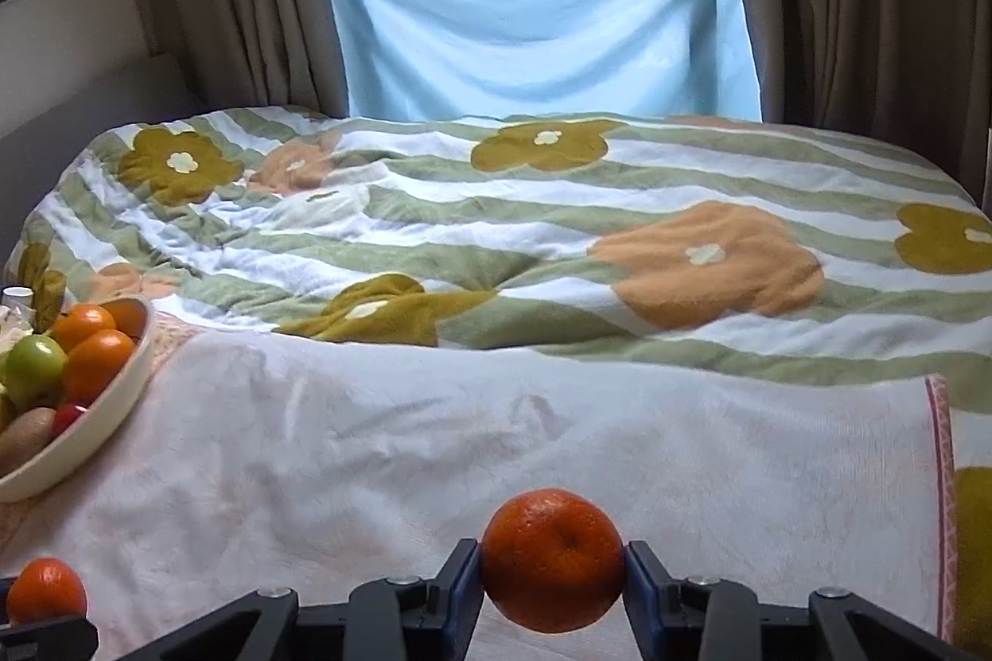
More than 20 mm wide: is that true of the orange seen at (x=551, y=561)? yes
Which of the bowl and the orange seen at (x=551, y=561) is at the greater distance from the camera? the bowl
camera to the tangerine seen at (x=96, y=360) distance pls
Use mm. roughly 285 mm
